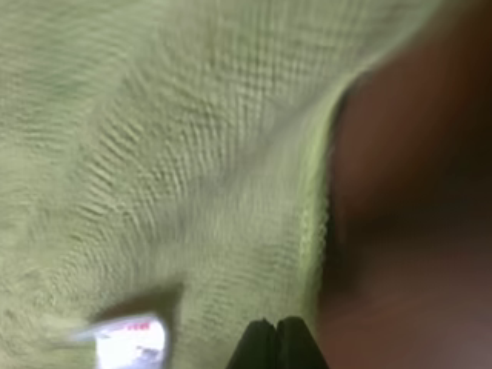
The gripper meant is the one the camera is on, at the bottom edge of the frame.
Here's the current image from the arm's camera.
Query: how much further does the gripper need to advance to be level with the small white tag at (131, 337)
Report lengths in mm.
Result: 42 millimeters
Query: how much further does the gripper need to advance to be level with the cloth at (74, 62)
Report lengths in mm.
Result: 39 millimeters
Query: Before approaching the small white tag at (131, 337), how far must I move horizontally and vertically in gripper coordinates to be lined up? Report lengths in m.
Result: Left 0.041 meters, down 0.034 meters
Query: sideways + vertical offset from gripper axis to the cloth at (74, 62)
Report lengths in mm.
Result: Left 43 millimeters, up 48 millimeters
